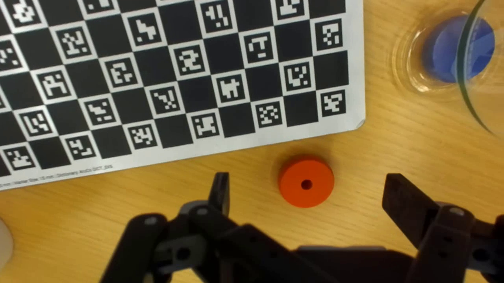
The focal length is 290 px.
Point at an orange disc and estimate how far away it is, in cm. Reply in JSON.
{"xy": [307, 176], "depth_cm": 19.1}
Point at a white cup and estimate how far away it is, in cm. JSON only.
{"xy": [6, 238], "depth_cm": 20.4}
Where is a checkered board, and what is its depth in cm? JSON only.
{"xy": [147, 81], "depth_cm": 16.9}
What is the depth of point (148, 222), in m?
0.105
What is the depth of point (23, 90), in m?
0.168
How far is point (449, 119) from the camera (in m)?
0.192
